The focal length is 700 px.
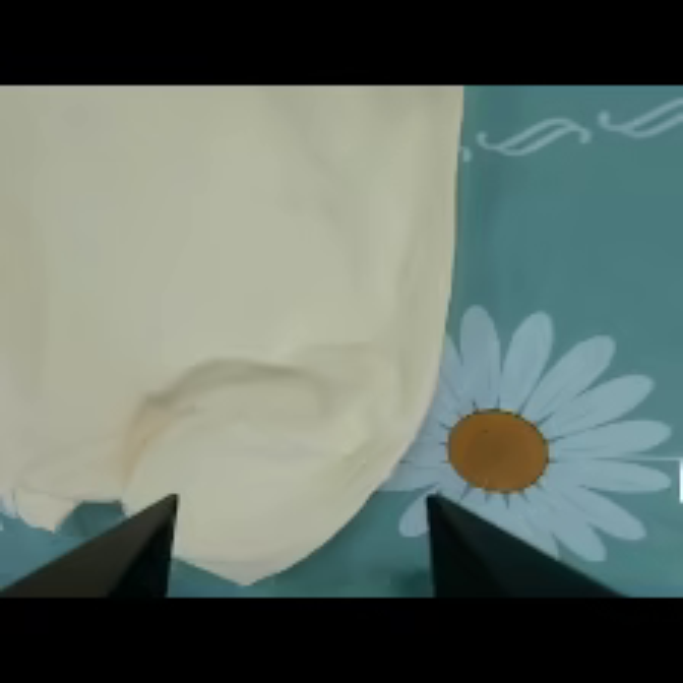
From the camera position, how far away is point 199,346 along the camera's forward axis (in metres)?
0.303

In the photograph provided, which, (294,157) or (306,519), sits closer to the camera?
(294,157)

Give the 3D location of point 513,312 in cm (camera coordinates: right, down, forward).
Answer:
(7.6, -2.4, 24.3)

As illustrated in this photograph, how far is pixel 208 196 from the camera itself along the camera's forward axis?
26.4cm

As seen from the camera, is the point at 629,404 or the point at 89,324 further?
the point at 89,324

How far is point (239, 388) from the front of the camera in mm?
307

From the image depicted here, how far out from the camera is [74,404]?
351 millimetres

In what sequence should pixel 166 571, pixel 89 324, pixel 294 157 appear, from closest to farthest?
1. pixel 166 571
2. pixel 294 157
3. pixel 89 324

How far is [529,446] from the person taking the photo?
0.874 feet

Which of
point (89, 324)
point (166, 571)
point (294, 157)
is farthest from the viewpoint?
point (89, 324)

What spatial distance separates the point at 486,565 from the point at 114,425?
0.237 m

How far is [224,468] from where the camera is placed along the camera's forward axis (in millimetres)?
335

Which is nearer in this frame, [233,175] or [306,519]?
[233,175]

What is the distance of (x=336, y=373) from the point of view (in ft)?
0.930

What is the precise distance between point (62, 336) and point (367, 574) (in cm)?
18.3

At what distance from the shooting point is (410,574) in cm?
32.3

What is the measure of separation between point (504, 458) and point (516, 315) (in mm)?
61

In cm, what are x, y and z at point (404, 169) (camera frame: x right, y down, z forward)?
(3.6, -7.0, 23.2)

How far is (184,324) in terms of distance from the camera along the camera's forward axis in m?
0.300

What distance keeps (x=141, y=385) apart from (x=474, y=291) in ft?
0.531

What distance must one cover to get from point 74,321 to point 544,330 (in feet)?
0.671

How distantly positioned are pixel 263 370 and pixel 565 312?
122mm

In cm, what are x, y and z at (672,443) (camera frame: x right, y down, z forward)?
(13.2, 2.2, 24.7)
